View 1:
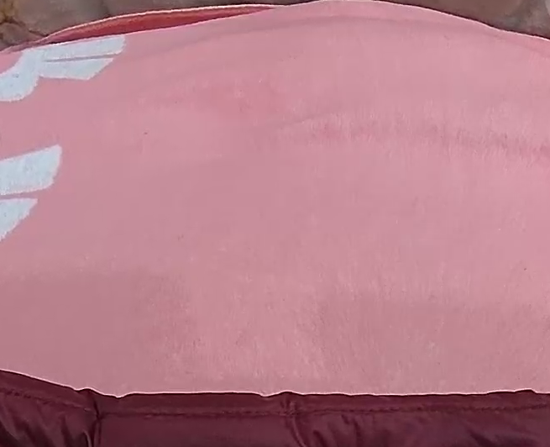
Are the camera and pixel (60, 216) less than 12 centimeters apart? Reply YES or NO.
NO
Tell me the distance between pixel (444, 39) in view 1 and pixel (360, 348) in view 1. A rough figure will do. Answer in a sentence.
It comes to 28 centimeters.
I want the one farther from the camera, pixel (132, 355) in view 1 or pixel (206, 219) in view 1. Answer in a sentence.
The farther one is pixel (206, 219) in view 1.
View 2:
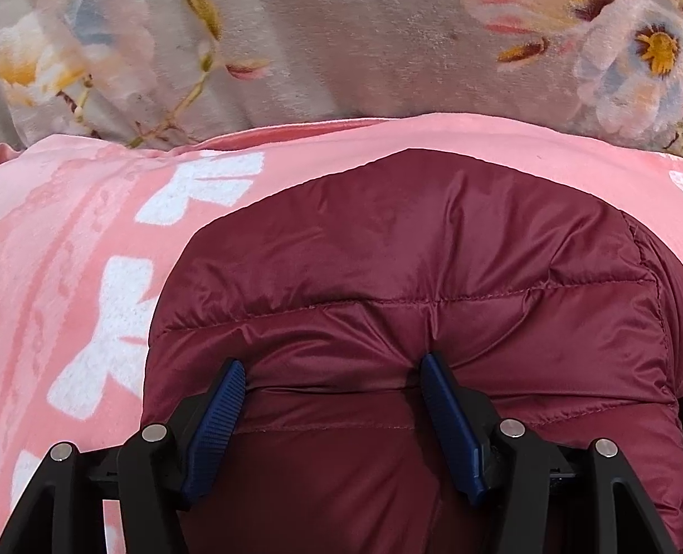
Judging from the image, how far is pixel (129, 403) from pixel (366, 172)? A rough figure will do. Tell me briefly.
Looks like 16 centimeters.
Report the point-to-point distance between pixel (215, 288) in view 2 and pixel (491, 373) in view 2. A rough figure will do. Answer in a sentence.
They're about 10 centimeters apart.
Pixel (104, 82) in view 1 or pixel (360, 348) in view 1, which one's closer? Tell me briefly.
Closer: pixel (360, 348) in view 1
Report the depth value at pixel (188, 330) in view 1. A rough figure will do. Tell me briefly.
Roughly 17 centimeters from the viewpoint.
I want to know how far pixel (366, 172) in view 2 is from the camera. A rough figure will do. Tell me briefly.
Estimated at 13 centimeters.
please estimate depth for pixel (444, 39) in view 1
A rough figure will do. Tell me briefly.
Somewhere near 36 centimeters.
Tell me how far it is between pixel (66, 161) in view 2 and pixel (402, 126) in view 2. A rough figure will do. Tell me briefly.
approx 35 centimeters
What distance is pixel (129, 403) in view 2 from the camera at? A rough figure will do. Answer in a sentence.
It's about 15 centimeters away.
